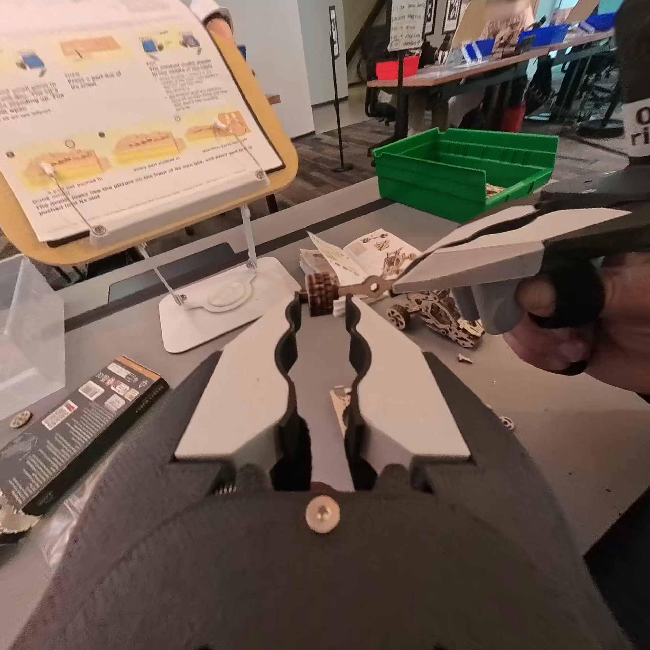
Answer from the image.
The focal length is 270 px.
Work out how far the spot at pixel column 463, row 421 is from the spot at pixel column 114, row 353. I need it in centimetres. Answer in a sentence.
The segment joining the spot at pixel column 463, row 421 and the spot at pixel column 114, row 353 has a length of 49.4 cm.
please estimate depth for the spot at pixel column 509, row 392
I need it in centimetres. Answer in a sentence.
The spot at pixel column 509, row 392 has a depth from the camera of 28.1 cm.
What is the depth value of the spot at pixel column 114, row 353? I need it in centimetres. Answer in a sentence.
The spot at pixel column 114, row 353 is at a depth of 41.4 cm.
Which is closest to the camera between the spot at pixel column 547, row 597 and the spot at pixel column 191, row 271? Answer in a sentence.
Checking the spot at pixel column 547, row 597 against the spot at pixel column 191, row 271, the one with less depth is the spot at pixel column 547, row 597.
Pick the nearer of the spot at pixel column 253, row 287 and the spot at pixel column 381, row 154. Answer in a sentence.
Out of the spot at pixel column 253, row 287 and the spot at pixel column 381, row 154, closest to the camera is the spot at pixel column 253, row 287.
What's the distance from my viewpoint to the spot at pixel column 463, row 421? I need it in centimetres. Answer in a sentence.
Relative to the camera, the spot at pixel column 463, row 421 sits at a depth of 7.0 cm.
